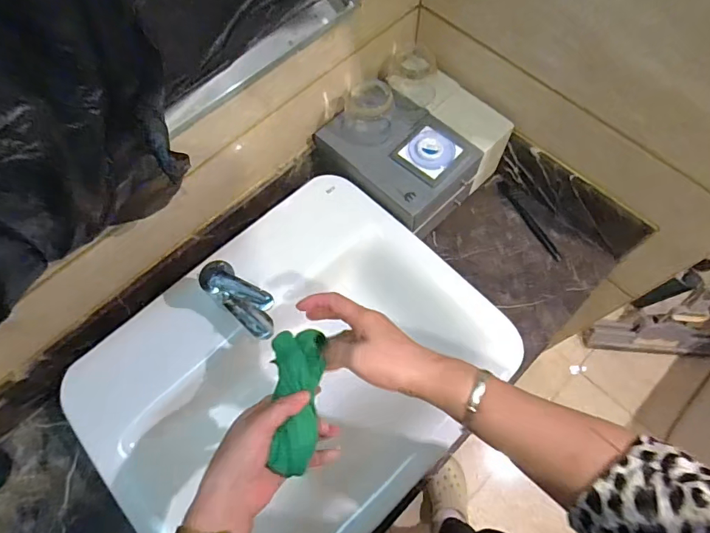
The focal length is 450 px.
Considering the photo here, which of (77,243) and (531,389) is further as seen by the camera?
(531,389)

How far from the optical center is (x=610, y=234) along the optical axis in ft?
2.494

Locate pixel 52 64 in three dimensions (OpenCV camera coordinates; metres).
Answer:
(-0.255, -0.170, 0.378)

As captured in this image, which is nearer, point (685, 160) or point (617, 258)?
point (685, 160)

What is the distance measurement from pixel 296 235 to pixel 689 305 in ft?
3.598

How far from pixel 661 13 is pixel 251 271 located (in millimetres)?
619

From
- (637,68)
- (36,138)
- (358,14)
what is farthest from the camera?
(358,14)

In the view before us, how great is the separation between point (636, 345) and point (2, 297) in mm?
1486

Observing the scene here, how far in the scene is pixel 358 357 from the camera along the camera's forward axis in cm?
40.5

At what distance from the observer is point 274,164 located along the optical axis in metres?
0.755

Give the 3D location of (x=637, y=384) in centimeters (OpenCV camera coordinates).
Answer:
(85.3, 35.6, 135.1)

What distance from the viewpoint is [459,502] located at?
3.848 ft

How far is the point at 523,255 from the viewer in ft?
2.612

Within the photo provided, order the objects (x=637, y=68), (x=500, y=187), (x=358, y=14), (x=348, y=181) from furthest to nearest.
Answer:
(x=500, y=187) > (x=348, y=181) > (x=358, y=14) > (x=637, y=68)

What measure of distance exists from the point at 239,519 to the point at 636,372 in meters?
1.358

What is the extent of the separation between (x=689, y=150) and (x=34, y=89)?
2.472 ft

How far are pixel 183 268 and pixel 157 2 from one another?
0.404 m

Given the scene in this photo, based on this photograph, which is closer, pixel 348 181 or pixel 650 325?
pixel 348 181

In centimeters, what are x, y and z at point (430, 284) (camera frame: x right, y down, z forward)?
(11.4, 2.7, 67.9)

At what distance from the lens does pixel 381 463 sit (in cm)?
58.2

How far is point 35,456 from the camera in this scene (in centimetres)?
67.9

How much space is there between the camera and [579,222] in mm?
789

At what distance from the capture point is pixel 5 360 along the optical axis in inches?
23.70
